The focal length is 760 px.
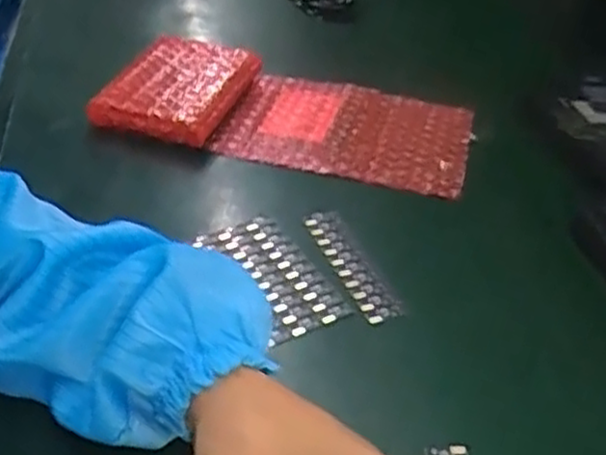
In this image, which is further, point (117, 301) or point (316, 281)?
point (316, 281)

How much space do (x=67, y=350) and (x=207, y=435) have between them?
0.08 m

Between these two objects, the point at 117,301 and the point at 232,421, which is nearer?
the point at 232,421

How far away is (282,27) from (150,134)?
0.48 m

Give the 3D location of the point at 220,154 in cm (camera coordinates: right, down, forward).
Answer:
(-6.1, -5.3, 55.4)

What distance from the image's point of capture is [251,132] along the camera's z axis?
0.58 metres

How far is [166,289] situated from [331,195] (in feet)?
0.79

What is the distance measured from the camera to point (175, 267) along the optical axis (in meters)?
0.31

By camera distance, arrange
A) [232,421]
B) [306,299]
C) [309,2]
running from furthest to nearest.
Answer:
[309,2], [306,299], [232,421]

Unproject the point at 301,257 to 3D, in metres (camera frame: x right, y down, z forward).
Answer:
(-0.001, 0.019, 0.466)

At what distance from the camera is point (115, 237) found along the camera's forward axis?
0.35 metres

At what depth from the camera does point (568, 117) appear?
626 mm

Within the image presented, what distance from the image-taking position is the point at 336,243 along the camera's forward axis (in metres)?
0.48

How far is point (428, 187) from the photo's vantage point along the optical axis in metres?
0.54

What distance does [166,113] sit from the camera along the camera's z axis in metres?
0.56

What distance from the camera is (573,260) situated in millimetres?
481

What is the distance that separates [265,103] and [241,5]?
0.46 meters

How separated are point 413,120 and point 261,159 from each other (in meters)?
0.13

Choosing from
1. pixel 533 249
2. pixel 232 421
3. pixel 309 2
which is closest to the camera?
pixel 232 421

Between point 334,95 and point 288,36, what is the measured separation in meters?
0.41

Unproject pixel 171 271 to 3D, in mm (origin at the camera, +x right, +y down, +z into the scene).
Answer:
(-54, 18, 308)

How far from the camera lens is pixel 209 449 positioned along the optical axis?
288 millimetres

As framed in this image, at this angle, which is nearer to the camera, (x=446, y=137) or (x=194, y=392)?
(x=194, y=392)
